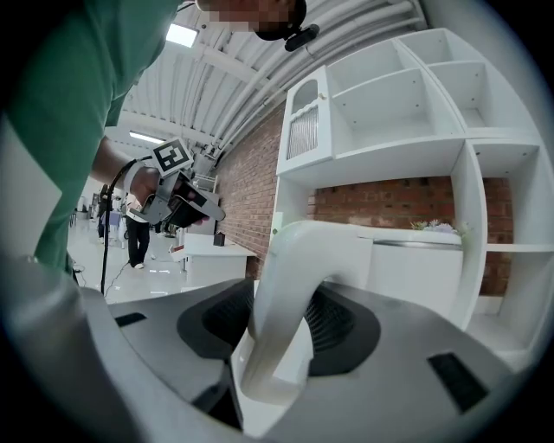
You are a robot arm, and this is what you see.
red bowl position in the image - not in view
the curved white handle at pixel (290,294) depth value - 0.07m
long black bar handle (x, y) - no long black bar handle visible
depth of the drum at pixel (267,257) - not in the image
